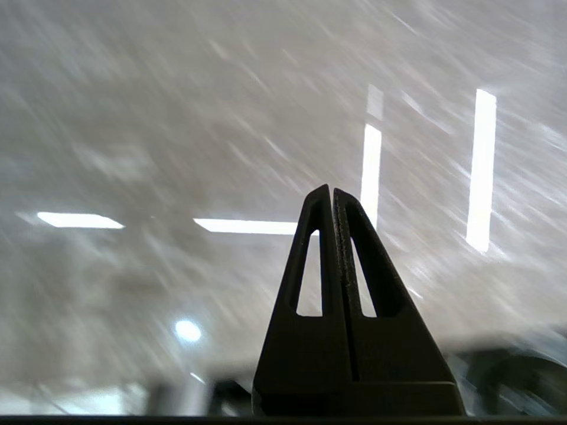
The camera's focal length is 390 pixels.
From the viewpoint, point 414,246 is farther than point 185,126 by approximately 7.5 cm.
Out of point 542,230 and point 39,369, closest to the camera is point 39,369.
From the viewpoint of this photo, point 24,80 is 23.7 cm away.
The camera sees point 459,208 at a depth of 36.9 cm.
The scene depth at point 377,62 is 33.5 cm.
